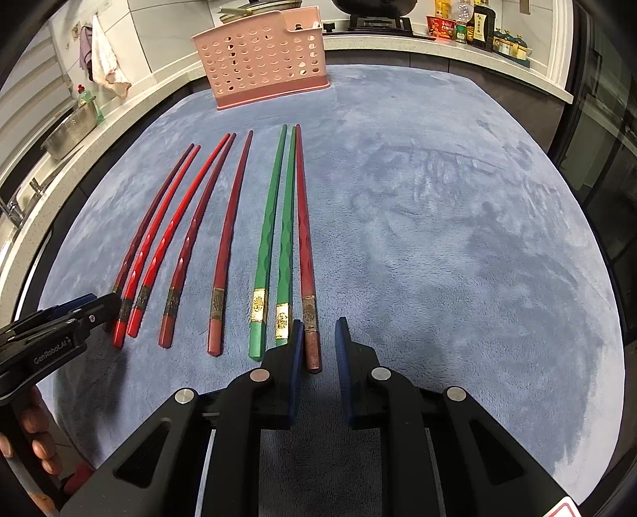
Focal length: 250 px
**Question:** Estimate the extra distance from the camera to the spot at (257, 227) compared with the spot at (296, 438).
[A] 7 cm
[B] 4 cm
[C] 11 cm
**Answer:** [A] 7 cm

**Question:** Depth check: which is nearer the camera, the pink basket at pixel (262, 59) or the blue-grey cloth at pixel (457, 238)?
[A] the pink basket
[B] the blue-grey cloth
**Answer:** [B] the blue-grey cloth

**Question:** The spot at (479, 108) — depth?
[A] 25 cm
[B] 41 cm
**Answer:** [A] 25 cm

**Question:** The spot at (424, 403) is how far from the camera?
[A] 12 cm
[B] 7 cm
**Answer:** [B] 7 cm

